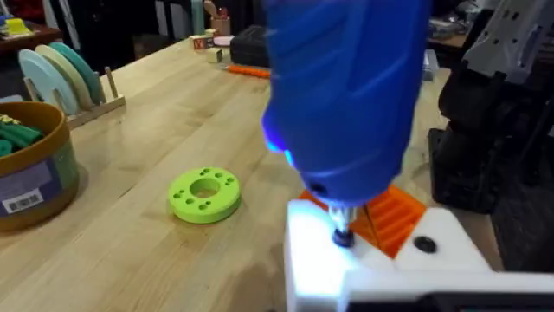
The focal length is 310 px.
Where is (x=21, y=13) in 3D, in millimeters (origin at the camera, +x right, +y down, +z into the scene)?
(-1924, -1106, 2395)

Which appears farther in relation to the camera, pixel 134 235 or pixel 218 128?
pixel 218 128

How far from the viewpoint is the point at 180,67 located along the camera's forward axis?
78.2cm

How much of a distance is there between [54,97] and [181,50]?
1.446ft

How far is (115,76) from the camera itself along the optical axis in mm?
713

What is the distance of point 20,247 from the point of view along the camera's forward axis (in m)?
0.334

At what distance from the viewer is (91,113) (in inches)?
21.72

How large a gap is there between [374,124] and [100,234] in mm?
344

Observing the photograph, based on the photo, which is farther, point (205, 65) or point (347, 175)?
point (205, 65)

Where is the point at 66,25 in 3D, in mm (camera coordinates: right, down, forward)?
(-1518, -972, 2295)

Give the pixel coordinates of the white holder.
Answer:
[347,259]

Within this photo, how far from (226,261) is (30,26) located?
1592 mm

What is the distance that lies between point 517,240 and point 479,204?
119.4 cm

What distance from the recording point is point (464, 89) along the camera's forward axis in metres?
0.393

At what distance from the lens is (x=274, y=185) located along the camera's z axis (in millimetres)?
435

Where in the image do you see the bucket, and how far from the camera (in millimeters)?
[31,165], 319 millimeters

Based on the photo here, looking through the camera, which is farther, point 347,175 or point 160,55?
point 160,55

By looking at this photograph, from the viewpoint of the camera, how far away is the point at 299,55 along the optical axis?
114 mm

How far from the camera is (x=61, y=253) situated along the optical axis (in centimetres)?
33.0

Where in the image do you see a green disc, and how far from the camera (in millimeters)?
(205,192), 410 millimeters
